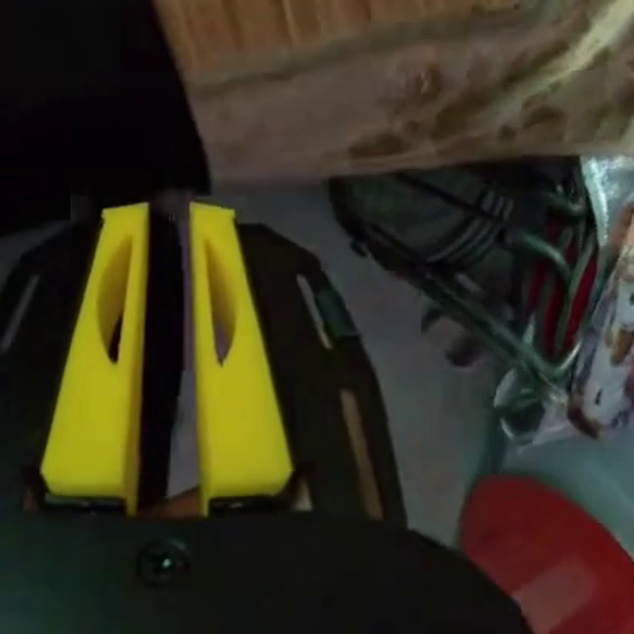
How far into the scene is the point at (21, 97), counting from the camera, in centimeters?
18.0
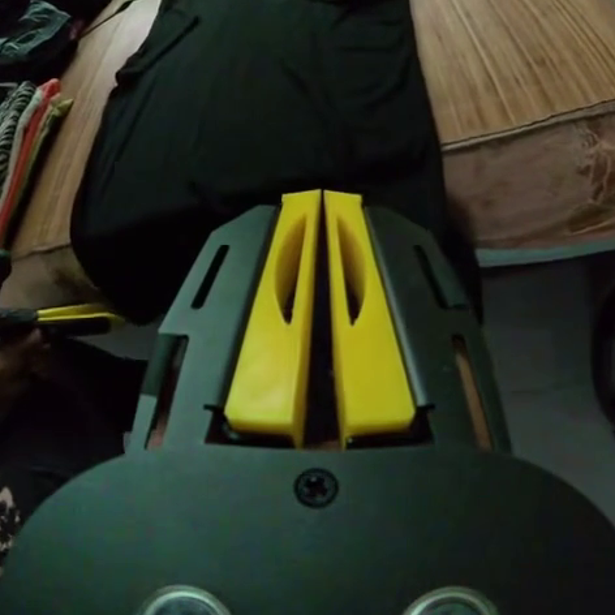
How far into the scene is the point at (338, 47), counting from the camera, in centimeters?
44.4
